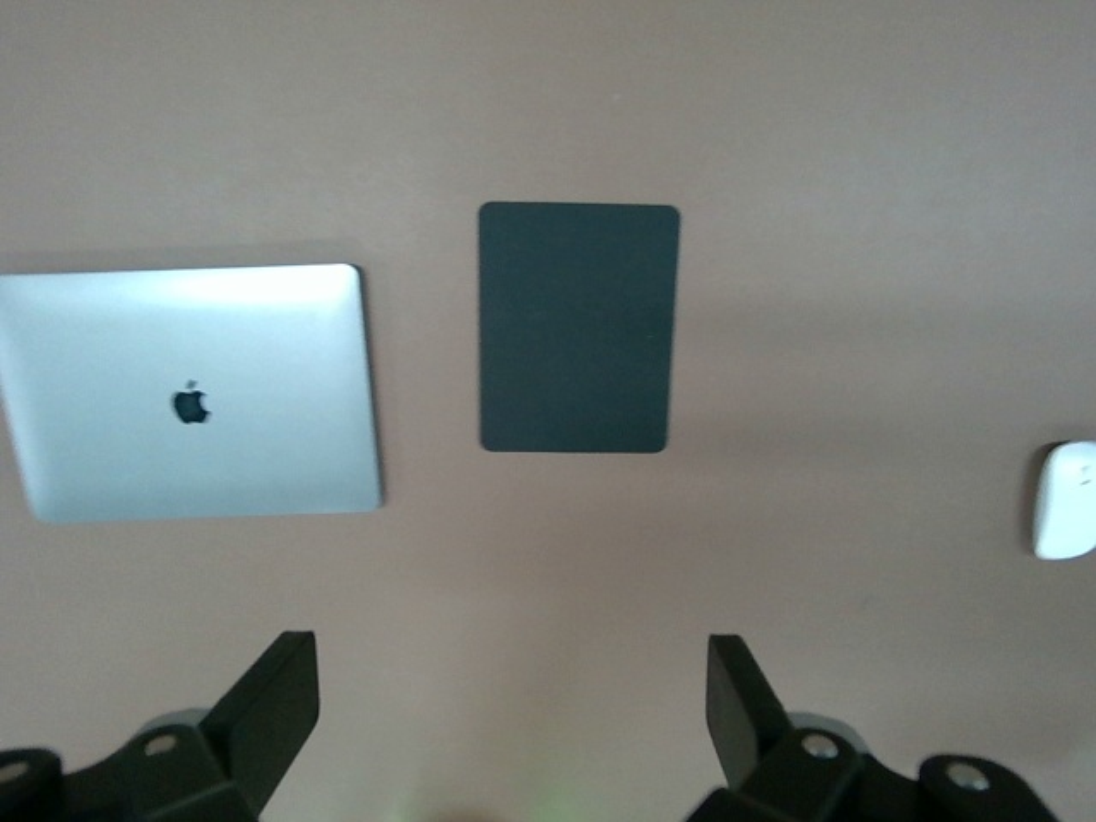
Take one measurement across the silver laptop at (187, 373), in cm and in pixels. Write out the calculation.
Real size ≈ 21.1 cm
Edge pixels: (184, 272), (192, 516)
Size in the image = √((192 − 184)² + (516 − 272)²) = 244 px
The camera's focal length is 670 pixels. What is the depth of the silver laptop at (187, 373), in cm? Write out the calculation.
Distance = focal length × real size ÷ size in the image = 670 × 21.1 ÷ 244 = 57.9 cm
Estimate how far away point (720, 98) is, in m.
0.52
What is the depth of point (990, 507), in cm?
60.9
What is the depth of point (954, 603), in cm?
63.3
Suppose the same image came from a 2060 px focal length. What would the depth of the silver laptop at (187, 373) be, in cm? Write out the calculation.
Distance = focal length × real size ÷ size in the image = 2060 × 21.1 ÷ 244 = 178.1 cm
